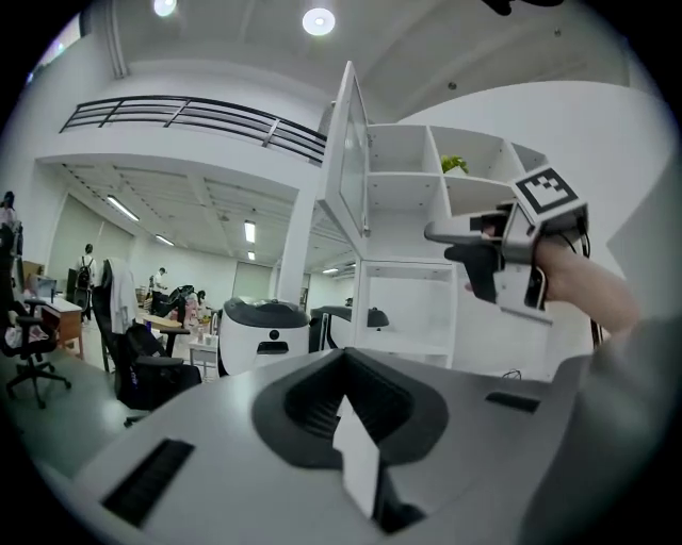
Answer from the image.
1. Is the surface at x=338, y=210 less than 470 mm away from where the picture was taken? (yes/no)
Yes
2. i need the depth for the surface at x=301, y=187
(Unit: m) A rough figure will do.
About 1.75 m
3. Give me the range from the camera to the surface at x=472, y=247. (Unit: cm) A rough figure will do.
About 16 cm
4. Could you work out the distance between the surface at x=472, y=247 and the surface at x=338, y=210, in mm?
About 197 mm
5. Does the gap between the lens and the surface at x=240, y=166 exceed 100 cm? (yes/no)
Yes
